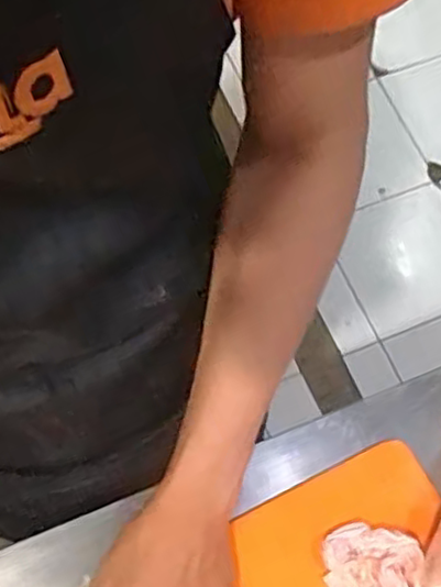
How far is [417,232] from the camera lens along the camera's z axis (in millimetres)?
1663

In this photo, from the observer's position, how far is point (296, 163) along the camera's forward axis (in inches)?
15.49

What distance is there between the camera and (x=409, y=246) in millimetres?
1649

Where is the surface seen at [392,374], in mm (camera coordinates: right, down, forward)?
(352, 171, 1466)

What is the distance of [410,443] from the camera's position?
0.538 metres

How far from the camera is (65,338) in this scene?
38.2 cm

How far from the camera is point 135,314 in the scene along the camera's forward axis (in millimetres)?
419

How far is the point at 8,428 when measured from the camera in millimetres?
442

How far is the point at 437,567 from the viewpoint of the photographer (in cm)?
45.9

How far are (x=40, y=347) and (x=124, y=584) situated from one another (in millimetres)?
168

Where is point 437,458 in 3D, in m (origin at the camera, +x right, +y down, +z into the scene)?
(0.166, 0.127, 0.533)

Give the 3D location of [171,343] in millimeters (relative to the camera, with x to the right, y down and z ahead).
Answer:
(-32, 34, 461)

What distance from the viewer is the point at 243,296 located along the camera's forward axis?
1.393 feet

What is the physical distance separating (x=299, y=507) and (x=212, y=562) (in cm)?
9.7

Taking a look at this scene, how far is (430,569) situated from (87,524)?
9.76 inches

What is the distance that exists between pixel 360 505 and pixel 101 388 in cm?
21.2

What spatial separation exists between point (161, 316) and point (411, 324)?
1204 millimetres
